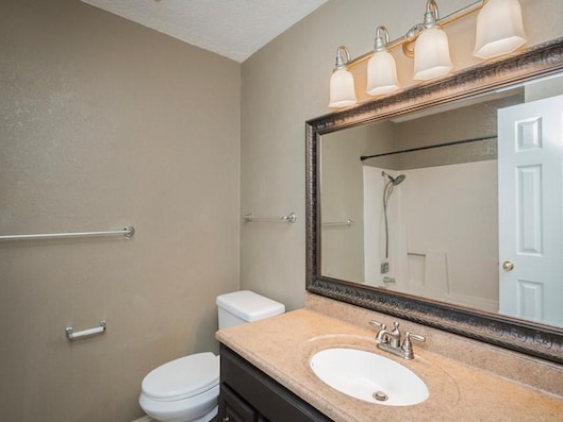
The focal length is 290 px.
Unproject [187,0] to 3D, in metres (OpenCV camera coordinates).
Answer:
(-0.47, -1.08, 1.55)

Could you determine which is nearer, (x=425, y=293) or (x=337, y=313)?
(x=425, y=293)

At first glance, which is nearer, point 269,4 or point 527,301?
point 527,301

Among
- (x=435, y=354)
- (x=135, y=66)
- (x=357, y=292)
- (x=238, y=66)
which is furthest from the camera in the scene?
(x=238, y=66)

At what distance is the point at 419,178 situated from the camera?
1.08m

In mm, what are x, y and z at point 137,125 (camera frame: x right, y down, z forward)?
(-819, -490, 1759)

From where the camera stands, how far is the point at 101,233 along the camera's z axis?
162 cm

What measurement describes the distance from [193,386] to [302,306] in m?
0.65

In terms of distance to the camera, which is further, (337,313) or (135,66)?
(135,66)

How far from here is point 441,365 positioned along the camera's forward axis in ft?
2.91

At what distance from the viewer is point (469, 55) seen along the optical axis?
0.93m

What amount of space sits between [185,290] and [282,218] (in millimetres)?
795

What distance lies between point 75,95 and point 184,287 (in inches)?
47.7

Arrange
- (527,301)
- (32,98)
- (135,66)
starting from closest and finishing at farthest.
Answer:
(527,301), (32,98), (135,66)

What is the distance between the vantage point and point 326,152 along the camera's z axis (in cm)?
146

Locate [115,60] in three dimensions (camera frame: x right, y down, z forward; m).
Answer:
(-0.91, -0.84, 1.70)

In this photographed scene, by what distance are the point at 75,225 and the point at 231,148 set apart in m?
1.02

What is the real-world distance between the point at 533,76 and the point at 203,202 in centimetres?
175

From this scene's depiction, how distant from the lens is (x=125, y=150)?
1719 mm

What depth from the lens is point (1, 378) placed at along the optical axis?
56.1 inches

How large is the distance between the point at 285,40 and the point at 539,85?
1337mm

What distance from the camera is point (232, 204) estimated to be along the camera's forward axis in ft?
6.90

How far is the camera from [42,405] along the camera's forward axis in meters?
1.50
